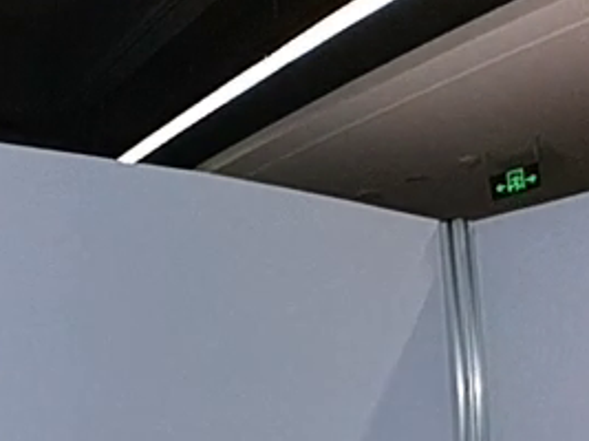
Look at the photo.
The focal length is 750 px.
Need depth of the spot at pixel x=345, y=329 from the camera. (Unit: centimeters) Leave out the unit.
77.7

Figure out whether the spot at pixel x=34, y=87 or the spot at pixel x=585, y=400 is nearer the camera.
spot at pixel x=585, y=400

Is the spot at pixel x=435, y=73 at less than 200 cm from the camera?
No.

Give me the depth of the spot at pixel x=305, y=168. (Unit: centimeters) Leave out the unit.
383.9

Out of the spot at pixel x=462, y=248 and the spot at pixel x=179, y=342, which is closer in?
spot at pixel x=179, y=342

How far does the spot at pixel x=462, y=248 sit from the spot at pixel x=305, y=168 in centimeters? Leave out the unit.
295.6

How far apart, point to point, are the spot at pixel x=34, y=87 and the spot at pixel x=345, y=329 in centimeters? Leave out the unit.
328.1

